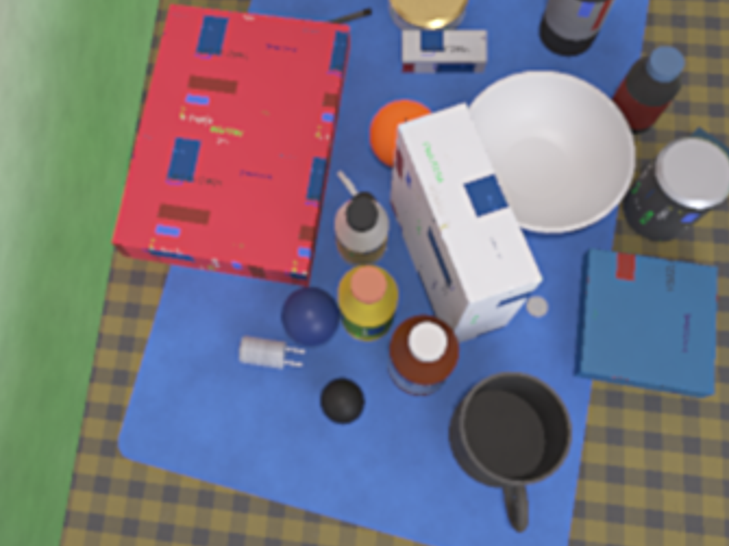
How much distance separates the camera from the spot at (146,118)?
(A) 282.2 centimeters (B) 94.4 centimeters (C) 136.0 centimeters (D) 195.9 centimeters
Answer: B
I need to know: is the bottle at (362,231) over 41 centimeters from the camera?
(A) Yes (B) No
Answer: A
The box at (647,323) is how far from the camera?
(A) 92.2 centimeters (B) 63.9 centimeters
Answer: A
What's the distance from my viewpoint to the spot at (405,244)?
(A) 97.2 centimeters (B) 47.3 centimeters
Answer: A
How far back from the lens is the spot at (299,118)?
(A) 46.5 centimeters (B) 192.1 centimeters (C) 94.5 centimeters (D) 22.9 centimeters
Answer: C
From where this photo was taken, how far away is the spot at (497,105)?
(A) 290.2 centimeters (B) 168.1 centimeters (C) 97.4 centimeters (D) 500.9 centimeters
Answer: C
